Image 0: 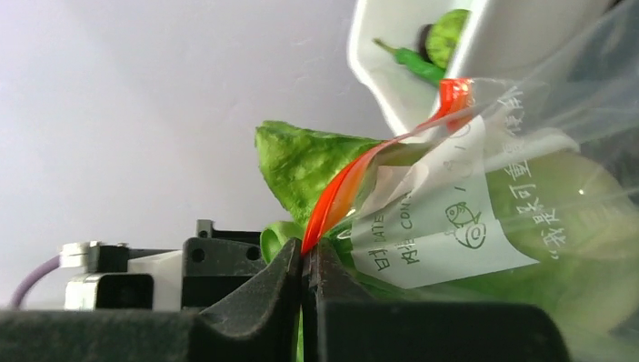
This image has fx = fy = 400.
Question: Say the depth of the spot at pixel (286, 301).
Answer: About 9.5 cm.

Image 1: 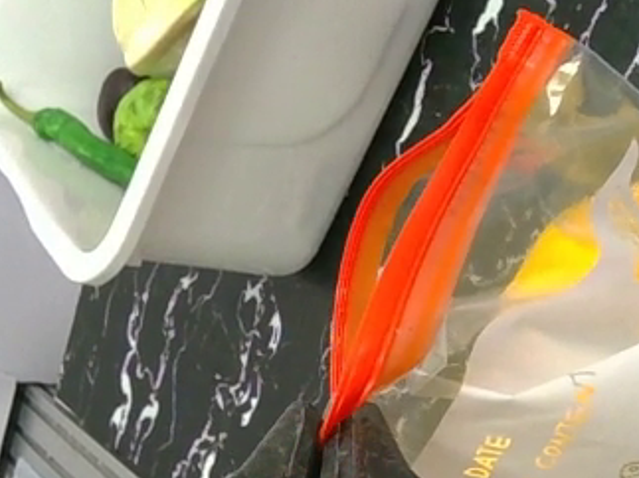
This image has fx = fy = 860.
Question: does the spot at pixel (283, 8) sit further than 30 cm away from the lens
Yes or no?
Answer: Yes.

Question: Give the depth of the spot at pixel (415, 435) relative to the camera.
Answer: About 14.2 cm.

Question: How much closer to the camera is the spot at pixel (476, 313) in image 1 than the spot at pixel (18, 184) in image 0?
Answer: 50.2 cm.

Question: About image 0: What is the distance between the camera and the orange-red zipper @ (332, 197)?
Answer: About 14.2 cm.

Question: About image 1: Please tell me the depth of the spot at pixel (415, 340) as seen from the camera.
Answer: About 13.7 cm.

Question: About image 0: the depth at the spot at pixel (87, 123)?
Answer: About 64.4 cm.

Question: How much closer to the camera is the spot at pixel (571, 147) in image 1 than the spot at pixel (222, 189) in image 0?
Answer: 56.1 cm.

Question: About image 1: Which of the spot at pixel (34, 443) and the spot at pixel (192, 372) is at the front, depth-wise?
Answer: The spot at pixel (192, 372).

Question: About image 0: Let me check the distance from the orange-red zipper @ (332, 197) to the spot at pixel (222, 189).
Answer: About 62.1 cm.

